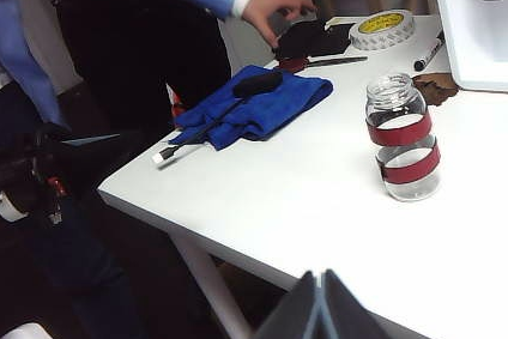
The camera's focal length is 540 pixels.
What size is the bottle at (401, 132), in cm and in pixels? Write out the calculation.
Physical span ≈ 13.5 cm
Edge pixels: (385, 76), (420, 199)
Apparent span = √((420 − 385)² + (199 − 76)²) = 128 px
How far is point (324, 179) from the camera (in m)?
0.66
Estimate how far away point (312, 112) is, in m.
0.83
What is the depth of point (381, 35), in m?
0.97
